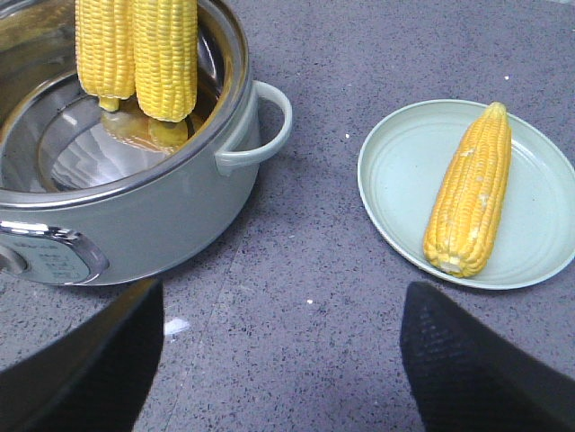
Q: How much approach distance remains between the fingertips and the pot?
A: 0.142 m
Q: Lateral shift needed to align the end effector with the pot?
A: left: 0.108 m
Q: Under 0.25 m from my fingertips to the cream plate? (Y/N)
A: N
